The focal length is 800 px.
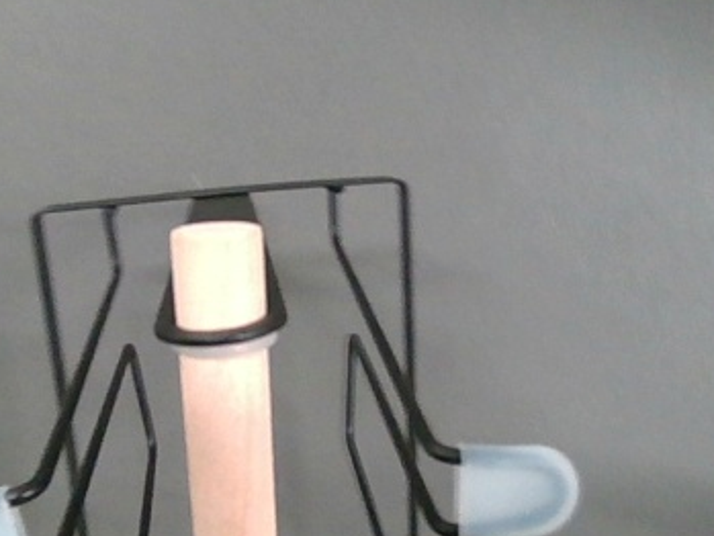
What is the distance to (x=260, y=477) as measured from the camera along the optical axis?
4.73 inches

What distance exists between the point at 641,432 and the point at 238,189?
24.7cm

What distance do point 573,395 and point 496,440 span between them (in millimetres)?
47

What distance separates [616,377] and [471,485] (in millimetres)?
289

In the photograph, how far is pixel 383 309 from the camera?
39.6 centimetres

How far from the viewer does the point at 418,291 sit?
39.8cm

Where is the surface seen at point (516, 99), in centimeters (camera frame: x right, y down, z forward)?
(7.6, -8.1, 39.9)

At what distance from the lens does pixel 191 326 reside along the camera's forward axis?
4.46 inches

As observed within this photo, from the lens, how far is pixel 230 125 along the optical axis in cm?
37.7

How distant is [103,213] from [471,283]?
0.598 feet

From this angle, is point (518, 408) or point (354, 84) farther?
point (518, 408)

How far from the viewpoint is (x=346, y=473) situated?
399 mm

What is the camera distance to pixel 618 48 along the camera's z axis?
406 millimetres

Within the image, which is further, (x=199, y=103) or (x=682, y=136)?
(x=682, y=136)

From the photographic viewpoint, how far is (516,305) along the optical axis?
1.337 feet

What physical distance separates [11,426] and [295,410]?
0.456ft

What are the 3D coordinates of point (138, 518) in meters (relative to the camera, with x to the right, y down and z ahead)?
(-0.110, 0.126, 0.383)

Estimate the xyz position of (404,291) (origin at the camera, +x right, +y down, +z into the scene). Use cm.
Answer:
(2.3, 1.2, 39.5)

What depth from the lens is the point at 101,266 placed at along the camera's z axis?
0.371 meters

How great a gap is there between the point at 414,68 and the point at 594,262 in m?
0.133

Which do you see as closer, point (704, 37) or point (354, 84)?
point (354, 84)
